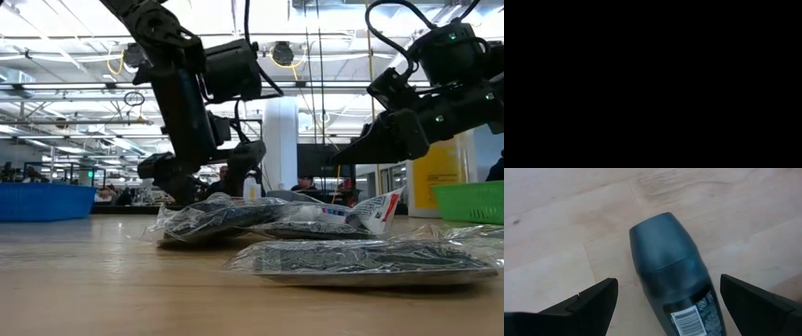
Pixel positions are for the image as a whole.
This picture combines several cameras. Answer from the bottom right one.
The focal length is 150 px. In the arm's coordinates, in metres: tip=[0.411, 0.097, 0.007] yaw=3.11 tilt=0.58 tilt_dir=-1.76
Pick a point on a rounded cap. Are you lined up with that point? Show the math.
Rounded cap: at (662, 242)
Where the gripper would land: (668, 280)
Gap right in the picture ≈ -0.009 m
Gap up in the picture ≈ 0.018 m
Picture right, in the arm's axes = (cos(yaw), sin(yaw)) = (cos(3.11), sin(3.11)) = (-1.000, 0.032)
Picture up, in the arm's axes = (-sin(yaw), cos(yaw)) = (-0.032, -1.000)
Move = gap right × picture right + gap up × picture up = -0.009 × (-1.000, 0.032) + 0.018 × (-0.032, -1.000) = (0.008, -0.018) m
Goal = tip + move = (0.411, 0.097) + (0.008, -0.018) = (0.419, 0.079) m
Length of the move = √(0.008² + (-0.018)²) = 0.01970 m
Lined up (within 0.02 m)? 0.01970 < 0.02, so yes
